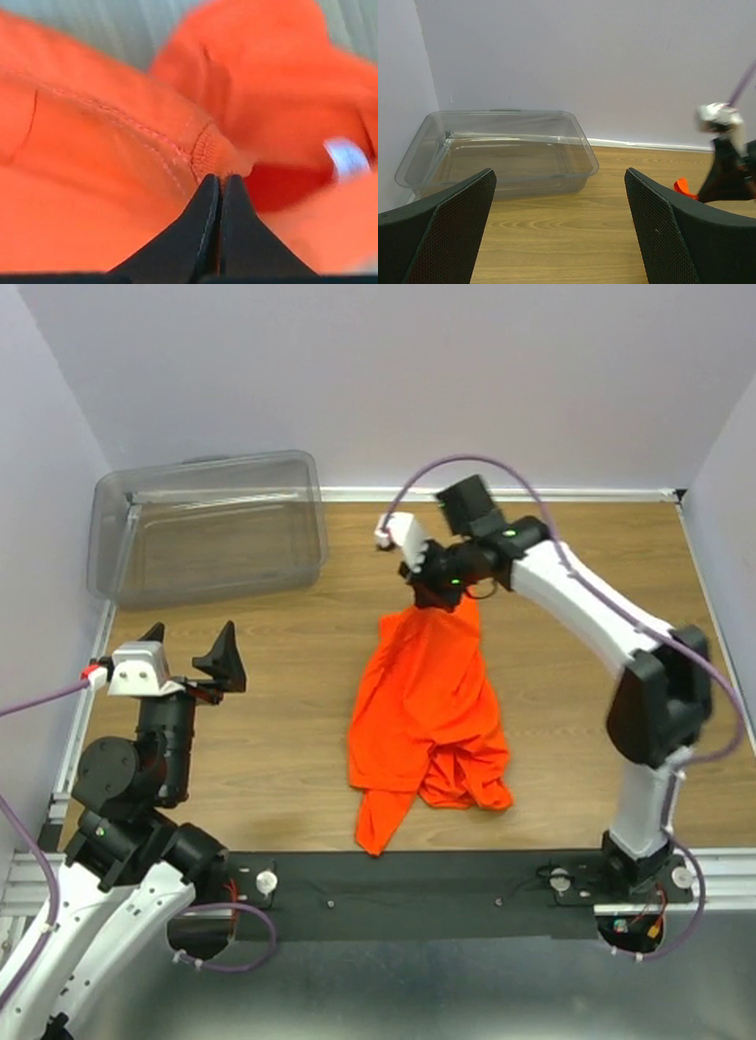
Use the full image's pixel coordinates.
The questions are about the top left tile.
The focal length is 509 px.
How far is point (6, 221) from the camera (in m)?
0.290
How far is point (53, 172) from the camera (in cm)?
28.8
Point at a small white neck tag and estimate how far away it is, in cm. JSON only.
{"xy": [345, 155], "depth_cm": 29.1}
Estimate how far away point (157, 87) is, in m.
0.279
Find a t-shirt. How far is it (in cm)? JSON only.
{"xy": [22, 143], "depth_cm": 28.4}
